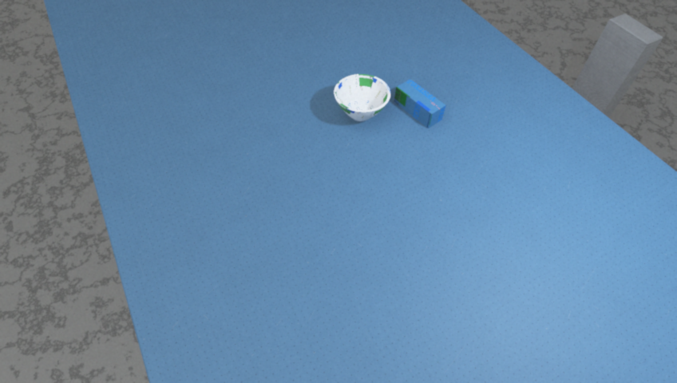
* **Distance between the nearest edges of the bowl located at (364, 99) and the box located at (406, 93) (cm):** 2.9
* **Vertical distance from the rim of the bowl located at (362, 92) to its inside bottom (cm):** 5.0
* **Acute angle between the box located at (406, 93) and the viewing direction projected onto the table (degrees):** 40
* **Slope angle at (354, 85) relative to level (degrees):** 62
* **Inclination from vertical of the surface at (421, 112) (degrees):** 1
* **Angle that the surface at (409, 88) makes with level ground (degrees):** 0
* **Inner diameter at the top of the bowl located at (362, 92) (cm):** 10.2
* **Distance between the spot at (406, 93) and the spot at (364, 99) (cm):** 8.8
